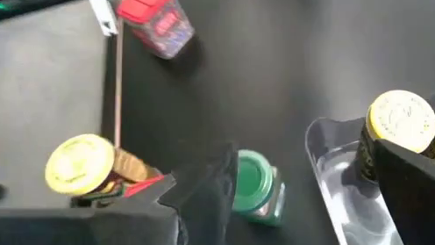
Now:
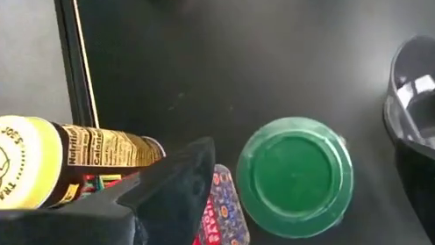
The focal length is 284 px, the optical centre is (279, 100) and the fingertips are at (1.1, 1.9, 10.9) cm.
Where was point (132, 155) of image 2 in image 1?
[142, 175]
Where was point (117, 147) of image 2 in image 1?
[135, 166]
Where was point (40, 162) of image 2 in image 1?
[102, 163]
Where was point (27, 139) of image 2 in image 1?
[98, 148]
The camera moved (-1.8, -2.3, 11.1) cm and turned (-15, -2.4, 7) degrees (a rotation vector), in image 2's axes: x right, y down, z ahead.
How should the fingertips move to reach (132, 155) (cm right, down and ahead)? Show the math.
Match in image 1: (142, 175)
Lens distortion: small
Without the rotation = (142, 175) rotated by (15, 2.4, -7) degrees = (167, 113)
Parallax in y = 113 - 155 = -42 px
Pixels from centre = 113 - 100 = 13 px
Depth = (focal length * move down - pixels from centre * move ahead) / parallax = (284 * (-2.3) - 13 * 11.1) / (-42) = (-653.2 - 144.3) / (-42) = -797.5 / (-42) = 19.0 cm
Right of the camera = (x - centre x) * depth / focal length = (132 - 279) * 19.0 / 284 = -9.8 cm
Down from the camera = (y - centre y) * depth / focal length = (155 - 100) * 19.0 / 284 = 3.7 cm
Offset = (right, down, depth) - fingertips = (-9.8, 3.7, 19.0) - (1.1, 1.9, 10.9) = (-10.9, 1.8, 8.1) cm
Would the fingertips close on that exact spot? no
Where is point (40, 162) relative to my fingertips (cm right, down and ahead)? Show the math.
Match in image 1: (102, 163)
Lens distortion: small
Without the rotation = (102, 163) rotated by (15, 2.4, -7) degrees = (127, 106)
Parallax in x = 127 - 40 = 87 px
Pixels from centre = 127 - 279 = -152 px
Depth = (focal length * move right - pixels from centre * move ahead) / parallax = (284 * (-1.8) - (-152) * 11.1) / 87 = (-511.2 - (-1687.2)) / 87 = 1176 / 87 = 13.5 cm
Right of the camera ≈ -11.5 cm
Down from the camera ≈ 3.0 cm
Offset = (right, down, depth) - fingertips = (-11.5, 3.0, 13.5) - (1.1, 1.9, 10.9) = (-12.6, 1.1, 2.6) cm
Would the fingertips close on that exact spot? no
